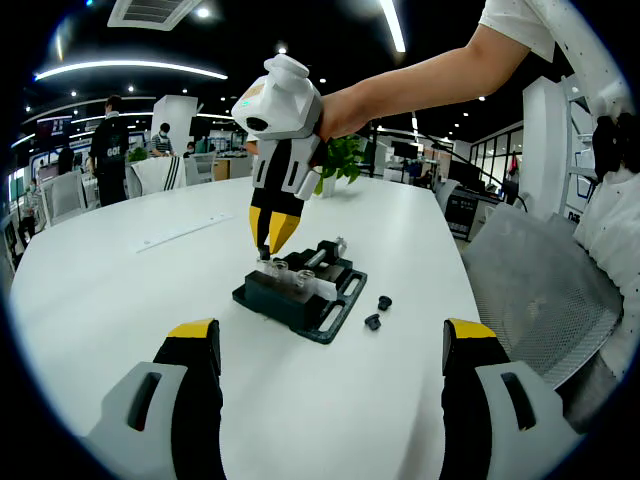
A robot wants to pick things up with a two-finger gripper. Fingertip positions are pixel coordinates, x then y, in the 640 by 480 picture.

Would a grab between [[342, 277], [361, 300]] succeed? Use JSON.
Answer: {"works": false, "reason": "misses"}

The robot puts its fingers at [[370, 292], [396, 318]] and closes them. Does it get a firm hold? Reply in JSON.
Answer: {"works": true}

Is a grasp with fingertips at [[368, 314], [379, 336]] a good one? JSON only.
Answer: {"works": true}

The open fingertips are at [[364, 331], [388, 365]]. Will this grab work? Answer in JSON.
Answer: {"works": false, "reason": "misses"}

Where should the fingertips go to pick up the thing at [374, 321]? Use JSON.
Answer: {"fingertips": [[354, 320], [388, 329]]}

